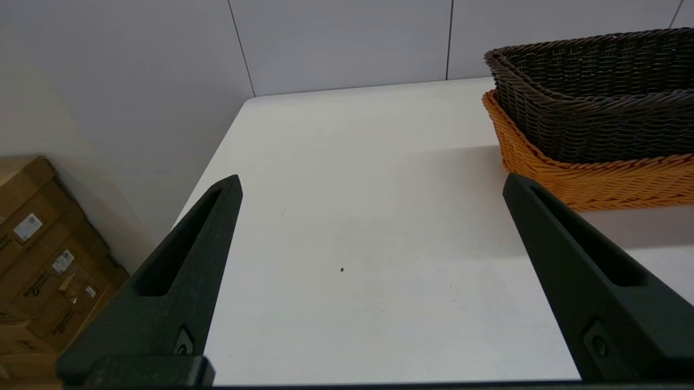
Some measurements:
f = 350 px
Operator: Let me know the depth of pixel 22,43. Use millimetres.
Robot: Its depth is about 655 millimetres.
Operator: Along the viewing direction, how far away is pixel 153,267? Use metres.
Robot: The camera is 0.081 metres from pixel 153,267.
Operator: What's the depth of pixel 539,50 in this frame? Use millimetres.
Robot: Maybe 436 millimetres.
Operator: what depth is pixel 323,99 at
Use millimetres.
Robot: 683 millimetres from the camera.
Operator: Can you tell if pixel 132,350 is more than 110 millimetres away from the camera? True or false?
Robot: False.
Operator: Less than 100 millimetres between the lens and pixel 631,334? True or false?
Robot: True.
